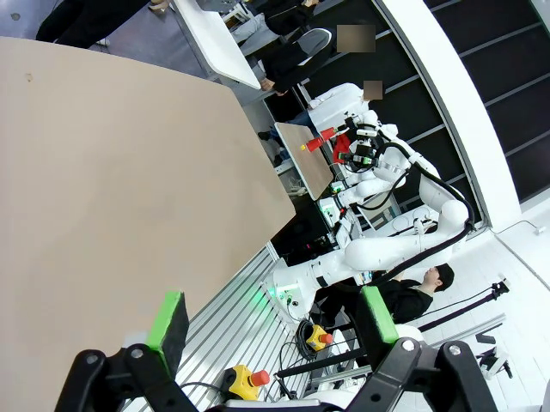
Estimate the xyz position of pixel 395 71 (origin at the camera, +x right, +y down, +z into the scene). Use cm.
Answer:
(149.4, -171.4, 337.7)

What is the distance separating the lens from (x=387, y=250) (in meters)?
0.922

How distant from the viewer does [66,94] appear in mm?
438

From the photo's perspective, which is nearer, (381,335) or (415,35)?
(381,335)

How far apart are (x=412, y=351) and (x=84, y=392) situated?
11.1cm

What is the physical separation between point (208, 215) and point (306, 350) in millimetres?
686

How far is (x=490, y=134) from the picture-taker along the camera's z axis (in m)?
3.205

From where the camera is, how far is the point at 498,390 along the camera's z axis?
5.724ft

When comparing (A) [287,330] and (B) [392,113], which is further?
(B) [392,113]

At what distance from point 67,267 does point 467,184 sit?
4389mm

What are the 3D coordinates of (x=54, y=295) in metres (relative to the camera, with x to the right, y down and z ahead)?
(-0.270, 0.105, 0.307)

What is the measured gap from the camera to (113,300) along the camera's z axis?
0.387 m

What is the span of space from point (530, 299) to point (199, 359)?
328.2 cm

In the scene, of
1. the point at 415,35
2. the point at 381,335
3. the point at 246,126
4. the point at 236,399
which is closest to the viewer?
the point at 381,335

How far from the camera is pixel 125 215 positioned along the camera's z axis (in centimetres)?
47.8

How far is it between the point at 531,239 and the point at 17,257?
4.436 metres

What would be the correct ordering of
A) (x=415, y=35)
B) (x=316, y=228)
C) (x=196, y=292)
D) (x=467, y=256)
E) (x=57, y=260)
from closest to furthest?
(x=57, y=260) < (x=196, y=292) < (x=316, y=228) < (x=415, y=35) < (x=467, y=256)

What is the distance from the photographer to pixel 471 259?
3.441m

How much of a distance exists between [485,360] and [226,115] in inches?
57.14

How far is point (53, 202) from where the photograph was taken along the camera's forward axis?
357 millimetres

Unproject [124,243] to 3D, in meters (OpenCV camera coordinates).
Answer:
(-0.236, 0.051, 0.450)

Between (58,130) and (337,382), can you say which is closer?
(58,130)

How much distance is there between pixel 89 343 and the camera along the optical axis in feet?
1.056
